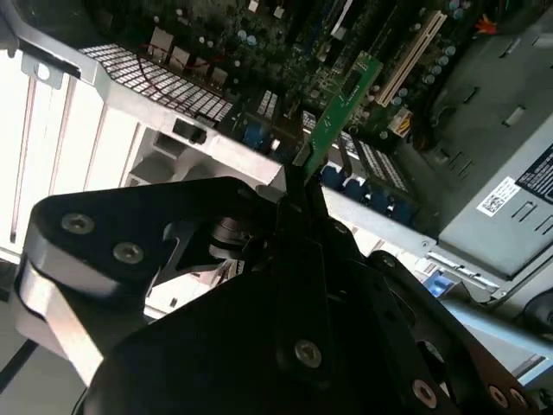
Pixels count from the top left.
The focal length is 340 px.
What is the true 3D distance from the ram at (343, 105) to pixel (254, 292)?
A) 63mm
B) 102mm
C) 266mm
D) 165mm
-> B
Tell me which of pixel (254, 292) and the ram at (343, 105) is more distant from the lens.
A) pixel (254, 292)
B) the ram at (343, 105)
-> B
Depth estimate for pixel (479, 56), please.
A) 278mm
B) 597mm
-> A
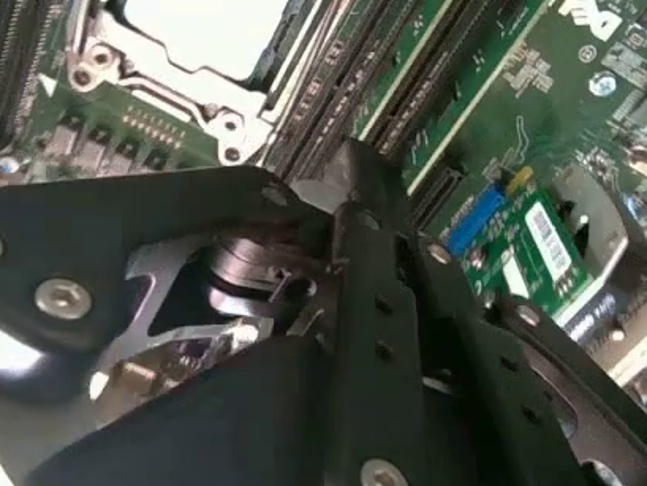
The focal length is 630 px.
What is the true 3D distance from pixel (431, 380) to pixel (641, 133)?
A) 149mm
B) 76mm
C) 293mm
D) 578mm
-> A
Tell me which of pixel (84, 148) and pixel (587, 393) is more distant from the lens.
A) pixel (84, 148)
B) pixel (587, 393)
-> A
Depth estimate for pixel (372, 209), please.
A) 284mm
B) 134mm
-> B
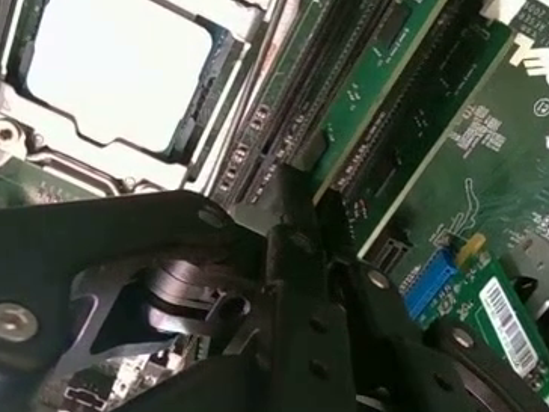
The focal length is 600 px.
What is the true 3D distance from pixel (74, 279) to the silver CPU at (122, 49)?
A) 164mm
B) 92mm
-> B
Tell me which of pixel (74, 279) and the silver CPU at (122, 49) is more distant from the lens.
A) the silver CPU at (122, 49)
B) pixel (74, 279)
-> A
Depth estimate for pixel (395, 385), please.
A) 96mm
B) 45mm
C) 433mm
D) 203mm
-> A
